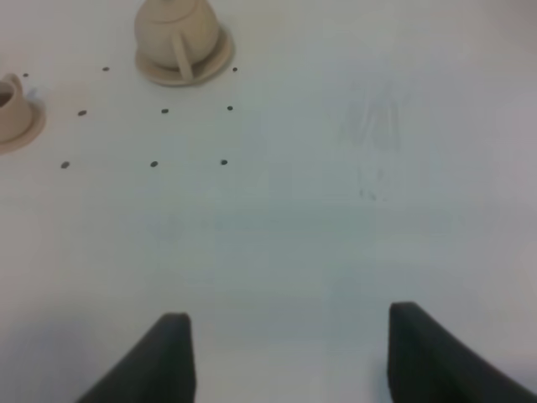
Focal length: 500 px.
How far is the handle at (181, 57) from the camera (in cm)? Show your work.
Actual size: about 5.3 cm
Endpoints: (174, 34), (189, 80)
Size in the image = sqrt((189 - 174)^2 + (80 - 34)^2) = 48 px
Depth = focal length * actual size / size in the image = 500 * 5.3 / 48 = 55.2 cm
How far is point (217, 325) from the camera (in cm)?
37.5
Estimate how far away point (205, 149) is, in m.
0.499
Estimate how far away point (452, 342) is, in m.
0.093
